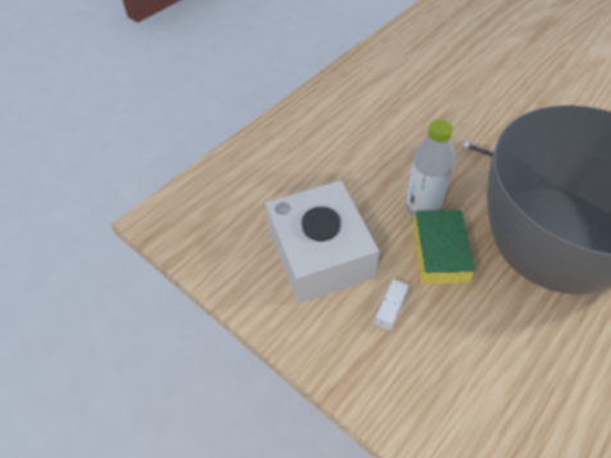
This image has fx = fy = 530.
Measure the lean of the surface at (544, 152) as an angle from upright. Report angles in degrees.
15

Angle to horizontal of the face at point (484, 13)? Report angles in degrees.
0

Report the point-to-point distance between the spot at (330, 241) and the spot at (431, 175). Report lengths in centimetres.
16.3

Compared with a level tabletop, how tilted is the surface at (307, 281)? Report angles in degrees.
89

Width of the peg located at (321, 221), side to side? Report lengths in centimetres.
5.3

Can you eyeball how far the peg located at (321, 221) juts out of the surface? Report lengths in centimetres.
0.9

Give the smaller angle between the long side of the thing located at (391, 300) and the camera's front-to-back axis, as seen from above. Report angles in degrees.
29

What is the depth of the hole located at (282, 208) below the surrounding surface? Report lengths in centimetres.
1.2

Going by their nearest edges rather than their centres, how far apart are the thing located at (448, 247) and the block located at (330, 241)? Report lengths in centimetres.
6.2

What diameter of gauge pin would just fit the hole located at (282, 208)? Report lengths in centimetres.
2.2

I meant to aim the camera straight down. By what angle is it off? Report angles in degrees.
36

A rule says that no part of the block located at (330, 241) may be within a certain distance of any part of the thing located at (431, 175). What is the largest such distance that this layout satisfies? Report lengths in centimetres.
9.2

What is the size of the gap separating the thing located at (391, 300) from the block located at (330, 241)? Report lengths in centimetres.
2.6

